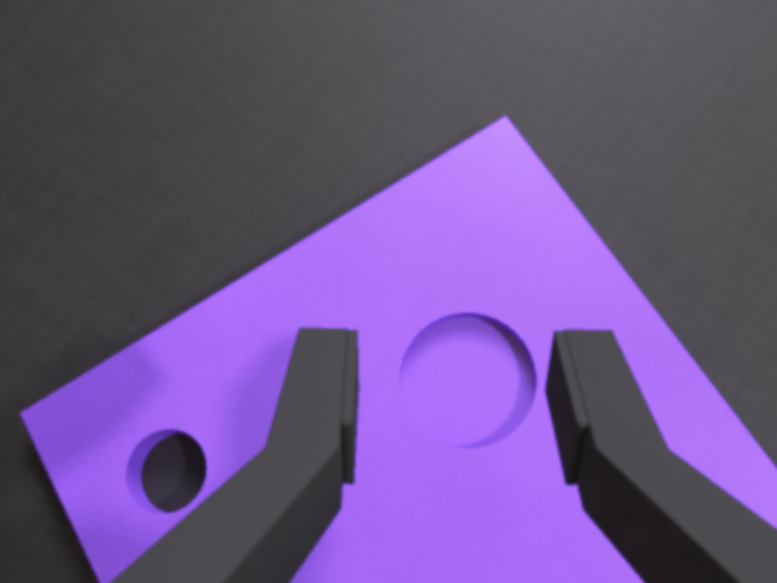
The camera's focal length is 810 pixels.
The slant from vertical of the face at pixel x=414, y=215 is 90 deg.
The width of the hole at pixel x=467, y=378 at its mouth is 1.2 inches.
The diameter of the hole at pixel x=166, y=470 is 0.7 inches.
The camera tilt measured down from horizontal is 73 deg.
